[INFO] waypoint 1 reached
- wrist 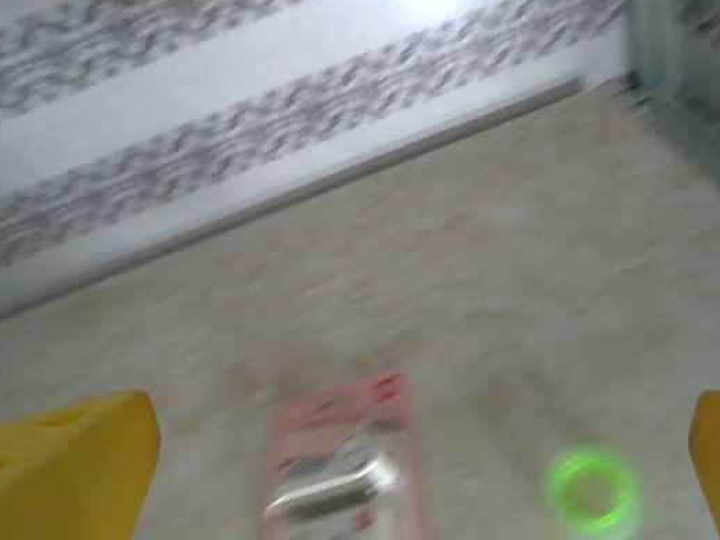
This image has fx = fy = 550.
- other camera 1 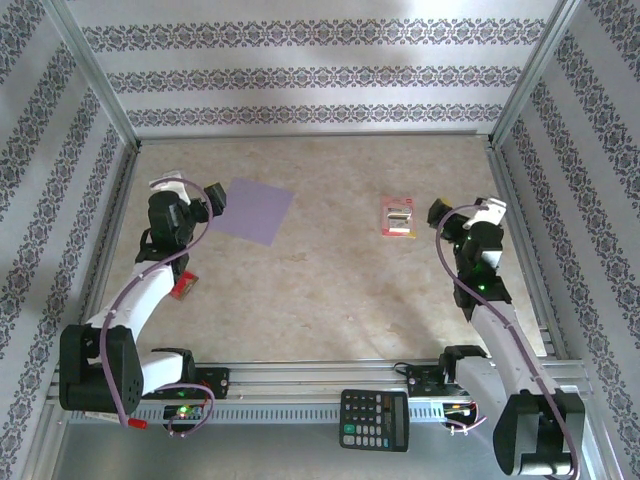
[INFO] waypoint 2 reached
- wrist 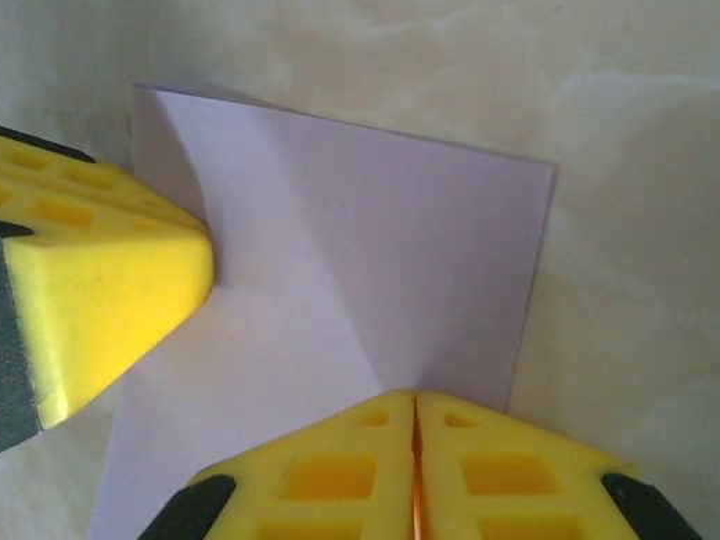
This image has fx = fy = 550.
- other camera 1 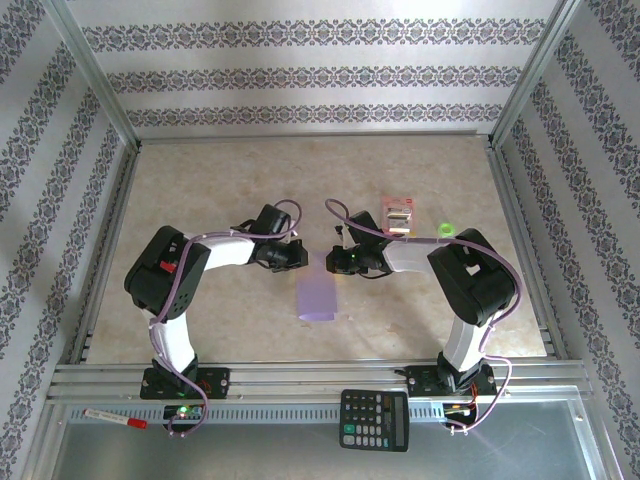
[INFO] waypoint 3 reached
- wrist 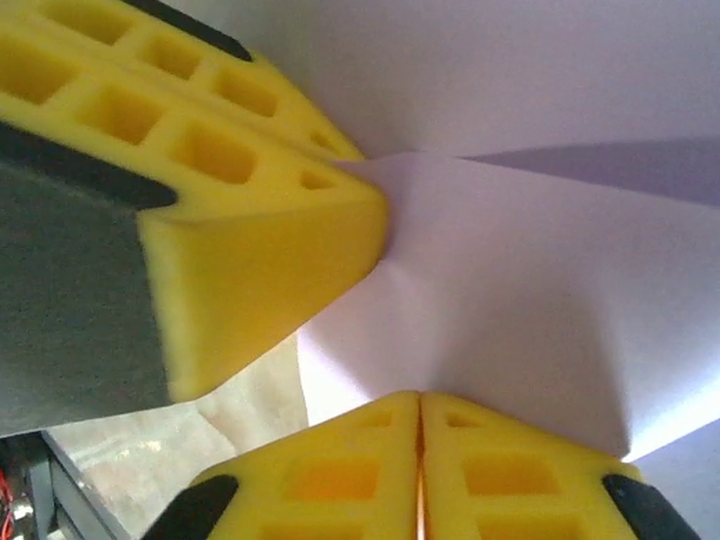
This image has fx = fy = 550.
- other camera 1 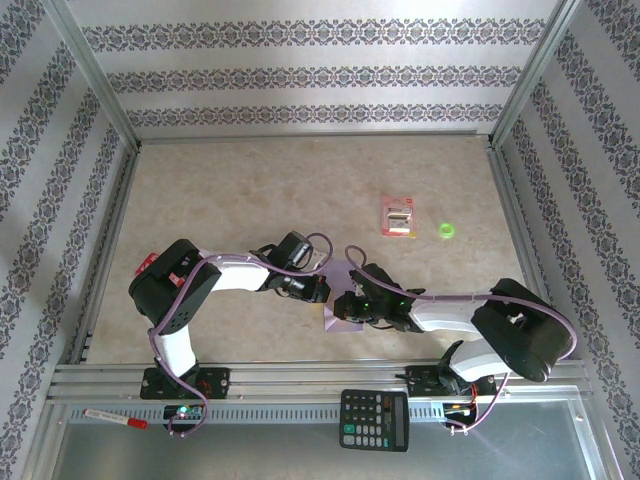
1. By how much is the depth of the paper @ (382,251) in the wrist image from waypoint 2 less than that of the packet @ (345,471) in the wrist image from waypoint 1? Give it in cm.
19.5 cm
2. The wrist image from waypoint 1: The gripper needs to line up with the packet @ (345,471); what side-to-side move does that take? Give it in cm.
4.1 cm to the left
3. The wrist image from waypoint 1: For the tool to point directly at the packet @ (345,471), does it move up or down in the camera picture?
down
